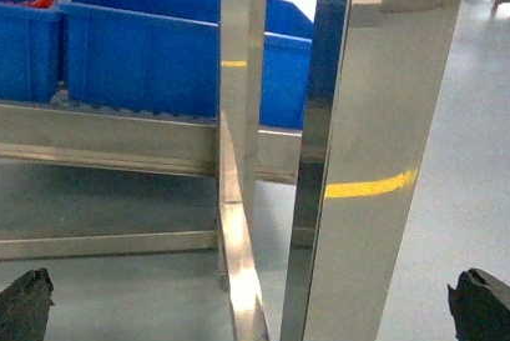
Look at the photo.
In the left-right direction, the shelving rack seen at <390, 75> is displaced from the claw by 6 cm to the right.
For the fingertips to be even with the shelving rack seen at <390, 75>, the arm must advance 9 cm.
